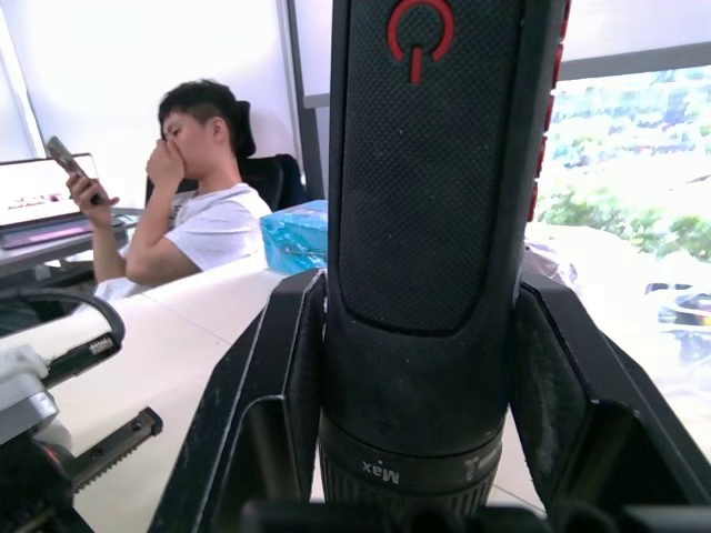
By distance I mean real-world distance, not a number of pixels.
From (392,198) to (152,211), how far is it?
0.995 metres

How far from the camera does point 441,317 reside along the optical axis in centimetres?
7.2

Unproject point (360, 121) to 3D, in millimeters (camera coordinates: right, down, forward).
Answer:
(1, -22, 67)

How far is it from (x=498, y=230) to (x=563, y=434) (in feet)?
0.102

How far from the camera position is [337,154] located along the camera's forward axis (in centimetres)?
7.2

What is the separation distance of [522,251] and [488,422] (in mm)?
33

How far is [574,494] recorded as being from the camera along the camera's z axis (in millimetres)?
61

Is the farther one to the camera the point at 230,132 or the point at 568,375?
the point at 230,132

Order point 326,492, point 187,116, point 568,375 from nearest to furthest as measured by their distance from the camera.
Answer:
point 568,375 → point 326,492 → point 187,116

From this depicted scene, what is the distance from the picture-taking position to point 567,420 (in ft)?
0.199

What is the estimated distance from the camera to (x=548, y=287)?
0.079m

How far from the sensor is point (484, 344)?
7.4 cm

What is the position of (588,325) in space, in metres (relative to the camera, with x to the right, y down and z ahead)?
(0.036, 0.010, 0.068)

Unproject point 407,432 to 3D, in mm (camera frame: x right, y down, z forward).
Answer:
(9, 31, 78)

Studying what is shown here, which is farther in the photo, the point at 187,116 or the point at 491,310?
the point at 187,116

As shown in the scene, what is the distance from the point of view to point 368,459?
82 mm

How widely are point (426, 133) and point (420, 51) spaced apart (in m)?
0.011

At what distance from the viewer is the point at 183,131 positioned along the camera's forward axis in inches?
37.50

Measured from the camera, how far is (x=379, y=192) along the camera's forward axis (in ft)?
0.226

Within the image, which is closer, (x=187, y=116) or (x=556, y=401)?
(x=556, y=401)

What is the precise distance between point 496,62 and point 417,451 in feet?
0.215

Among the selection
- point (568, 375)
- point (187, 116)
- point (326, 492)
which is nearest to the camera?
point (568, 375)
